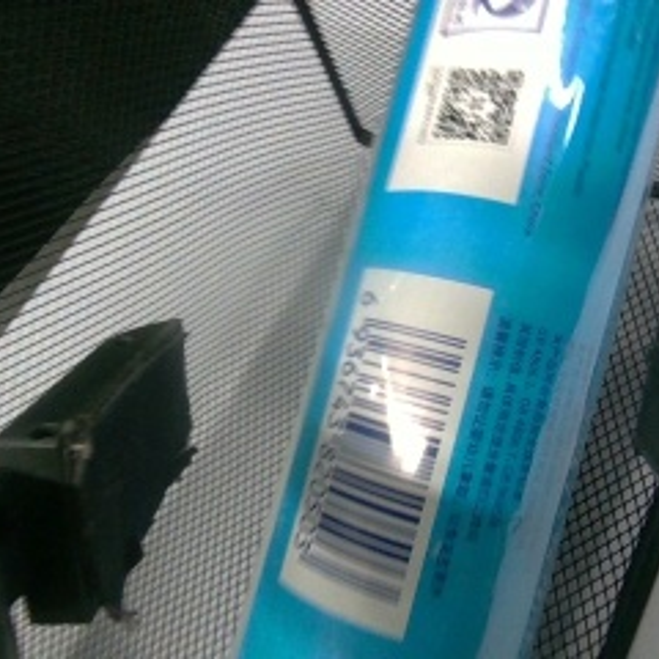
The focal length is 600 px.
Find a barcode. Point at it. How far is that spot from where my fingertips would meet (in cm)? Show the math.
Where the fingertips would meet: at (400, 363), depth ≈ 11.2 cm
Barcode: at (369, 506), depth ≈ 10.2 cm
Ahead = object depth - fingertip depth = 10.2 - 11.2 = -1.0 cm
Right of the fingertips ≈ -0.6 cm
Down from the fingertips ≈ 2.4 cm
Straight-line distance = √(ahead² + right² + down²) = √((-1.0)² + (-0.6)² + 2.4²) = 2.7 cm
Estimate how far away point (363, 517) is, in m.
0.10
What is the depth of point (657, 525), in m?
0.13
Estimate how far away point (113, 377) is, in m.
0.07
